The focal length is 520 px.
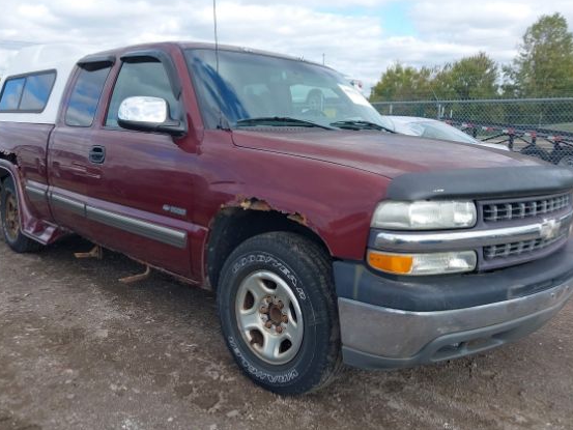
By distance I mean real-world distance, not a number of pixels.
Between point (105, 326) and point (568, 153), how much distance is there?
1290 cm

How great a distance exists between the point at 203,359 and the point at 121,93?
198cm

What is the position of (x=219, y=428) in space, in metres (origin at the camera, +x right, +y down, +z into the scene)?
(-0.32, 1.02, 2.48)

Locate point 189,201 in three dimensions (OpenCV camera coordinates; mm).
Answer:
(-574, -79, 3085)

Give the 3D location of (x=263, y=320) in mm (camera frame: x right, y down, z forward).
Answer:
(-122, 564, 2781)

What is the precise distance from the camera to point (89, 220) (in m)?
3.98

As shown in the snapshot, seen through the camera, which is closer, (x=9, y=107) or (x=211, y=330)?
(x=211, y=330)

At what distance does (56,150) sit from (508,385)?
3.72 metres

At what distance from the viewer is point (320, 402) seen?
8.98ft

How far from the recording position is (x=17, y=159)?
499 centimetres

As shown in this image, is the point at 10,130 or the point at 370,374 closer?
the point at 370,374

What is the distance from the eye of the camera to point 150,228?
11.0 ft

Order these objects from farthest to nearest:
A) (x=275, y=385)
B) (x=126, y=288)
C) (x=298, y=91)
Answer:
(x=126, y=288), (x=298, y=91), (x=275, y=385)

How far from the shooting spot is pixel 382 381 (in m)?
3.00

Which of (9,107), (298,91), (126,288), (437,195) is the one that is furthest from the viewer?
(9,107)

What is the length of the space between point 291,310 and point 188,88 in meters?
1.51

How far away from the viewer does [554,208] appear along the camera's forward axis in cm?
274

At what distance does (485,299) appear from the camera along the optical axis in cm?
226

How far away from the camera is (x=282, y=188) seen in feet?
8.38

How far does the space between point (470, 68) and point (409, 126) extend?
149 feet

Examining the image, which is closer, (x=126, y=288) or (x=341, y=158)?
(x=341, y=158)

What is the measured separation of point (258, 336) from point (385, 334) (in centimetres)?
87

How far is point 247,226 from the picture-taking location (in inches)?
118
